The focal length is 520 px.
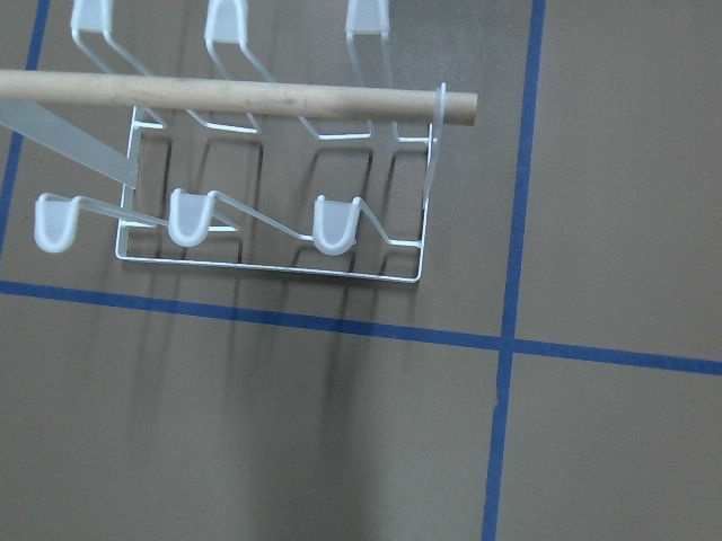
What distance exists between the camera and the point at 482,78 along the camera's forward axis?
0.40 metres

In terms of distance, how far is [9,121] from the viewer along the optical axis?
26.9 cm

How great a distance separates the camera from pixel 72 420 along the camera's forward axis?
15.39 inches

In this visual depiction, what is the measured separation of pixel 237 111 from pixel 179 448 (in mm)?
265

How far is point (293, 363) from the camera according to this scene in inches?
15.14

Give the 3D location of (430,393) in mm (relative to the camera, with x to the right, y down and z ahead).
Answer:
(49, 90, 376)

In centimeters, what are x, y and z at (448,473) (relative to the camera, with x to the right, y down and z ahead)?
(6.1, 14.6, 37.0)

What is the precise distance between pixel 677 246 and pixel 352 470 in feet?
0.93

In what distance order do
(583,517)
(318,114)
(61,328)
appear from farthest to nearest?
(61,328)
(583,517)
(318,114)

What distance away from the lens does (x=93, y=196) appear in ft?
1.33

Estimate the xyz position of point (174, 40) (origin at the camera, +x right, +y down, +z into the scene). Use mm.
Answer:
(-150, -183, 415)

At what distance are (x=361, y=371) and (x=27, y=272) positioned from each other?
27.1cm

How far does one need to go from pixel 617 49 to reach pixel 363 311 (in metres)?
0.28

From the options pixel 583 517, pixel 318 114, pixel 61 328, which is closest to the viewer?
pixel 318 114

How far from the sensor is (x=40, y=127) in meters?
0.29

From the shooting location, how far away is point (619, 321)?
37.3 centimetres

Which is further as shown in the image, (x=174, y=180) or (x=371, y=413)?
(x=174, y=180)

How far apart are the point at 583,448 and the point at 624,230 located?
15.8 centimetres

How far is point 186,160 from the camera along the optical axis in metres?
0.40

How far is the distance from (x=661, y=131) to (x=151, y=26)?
15.84 inches

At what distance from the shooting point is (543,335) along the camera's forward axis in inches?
14.77

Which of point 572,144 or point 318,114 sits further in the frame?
point 572,144
